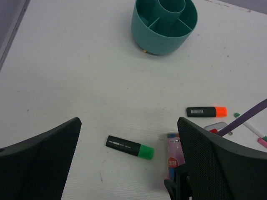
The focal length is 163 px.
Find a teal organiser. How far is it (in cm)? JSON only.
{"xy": [163, 37], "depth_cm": 34.9}
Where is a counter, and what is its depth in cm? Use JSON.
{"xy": [62, 62], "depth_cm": 38.6}
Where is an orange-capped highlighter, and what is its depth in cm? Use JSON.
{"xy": [206, 110], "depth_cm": 40.2}
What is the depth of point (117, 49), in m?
0.421
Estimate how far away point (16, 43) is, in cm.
37.9
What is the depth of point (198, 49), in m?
0.468
